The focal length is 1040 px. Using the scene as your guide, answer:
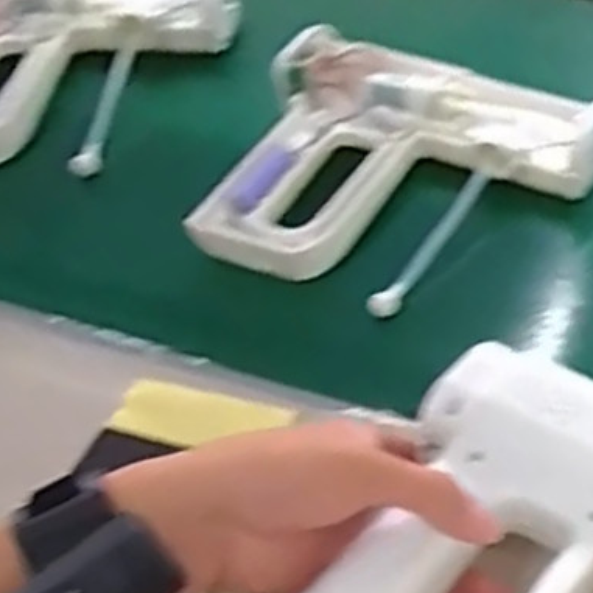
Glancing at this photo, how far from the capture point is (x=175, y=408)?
57.3 cm

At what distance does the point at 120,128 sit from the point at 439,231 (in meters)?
0.25

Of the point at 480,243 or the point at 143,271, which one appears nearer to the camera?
the point at 480,243

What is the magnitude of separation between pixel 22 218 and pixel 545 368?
1.454ft

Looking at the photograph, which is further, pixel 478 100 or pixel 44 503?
pixel 478 100

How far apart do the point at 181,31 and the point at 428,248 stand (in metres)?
0.29

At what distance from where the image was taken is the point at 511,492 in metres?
0.43

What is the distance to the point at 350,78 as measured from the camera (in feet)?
2.39

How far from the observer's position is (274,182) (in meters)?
0.66

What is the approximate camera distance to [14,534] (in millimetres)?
395

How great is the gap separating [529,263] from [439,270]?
2.57 inches

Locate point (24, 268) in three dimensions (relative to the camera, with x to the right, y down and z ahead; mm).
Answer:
(-185, -17, 768)

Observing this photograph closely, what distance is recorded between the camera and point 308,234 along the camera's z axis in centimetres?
62.5

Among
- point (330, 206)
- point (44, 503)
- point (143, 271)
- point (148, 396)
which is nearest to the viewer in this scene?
point (44, 503)

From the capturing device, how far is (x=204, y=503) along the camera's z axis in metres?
0.39

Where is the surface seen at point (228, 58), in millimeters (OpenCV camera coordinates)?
(-47, -174, 816)

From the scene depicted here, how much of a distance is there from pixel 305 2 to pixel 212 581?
608 mm

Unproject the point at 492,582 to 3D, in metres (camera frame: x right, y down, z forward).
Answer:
(0.085, 0.125, 0.439)

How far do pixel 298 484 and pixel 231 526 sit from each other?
30 millimetres

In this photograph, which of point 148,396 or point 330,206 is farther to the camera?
point 330,206

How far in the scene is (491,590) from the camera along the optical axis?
0.44 meters

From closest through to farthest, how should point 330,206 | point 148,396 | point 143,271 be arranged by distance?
point 148,396
point 330,206
point 143,271

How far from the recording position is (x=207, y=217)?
0.65m
